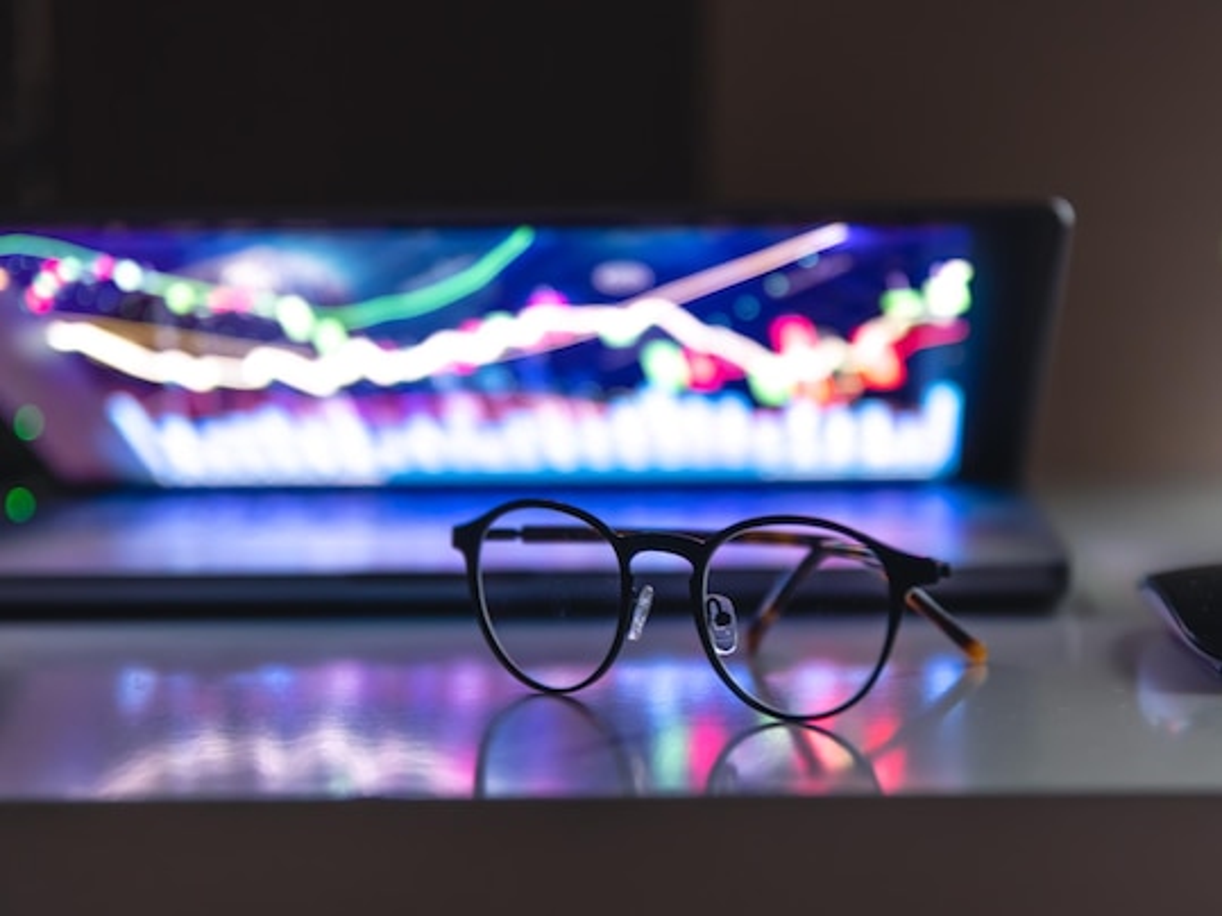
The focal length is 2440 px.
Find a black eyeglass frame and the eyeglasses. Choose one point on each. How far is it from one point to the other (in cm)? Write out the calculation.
Black eyeglass frame: at (699, 586), depth ≈ 68.7 cm
Eyeglasses: at (740, 599), depth ≈ 77.1 cm
Difference in the image plane ≈ 1.5 cm
Depth difference = 77.1 - 68.7 = 8.4 cm
Distance = √(difference in the image plane² + depth difference²) = √(1.5² + 8.4²) = 8.5 cm
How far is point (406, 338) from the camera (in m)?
0.900
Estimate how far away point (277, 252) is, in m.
0.865
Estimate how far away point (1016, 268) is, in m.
0.865
